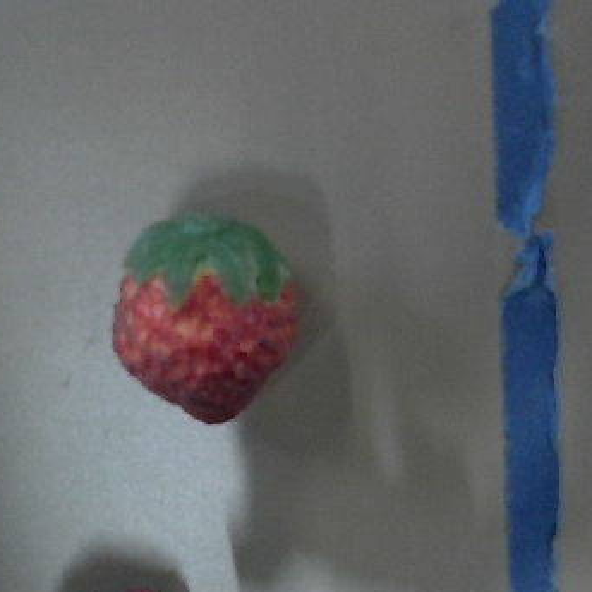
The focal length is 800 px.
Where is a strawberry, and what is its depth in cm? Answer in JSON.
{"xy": [206, 318], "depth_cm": 12.3}
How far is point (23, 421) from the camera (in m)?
0.169
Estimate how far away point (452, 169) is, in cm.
13.6
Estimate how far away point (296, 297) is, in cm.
14.8
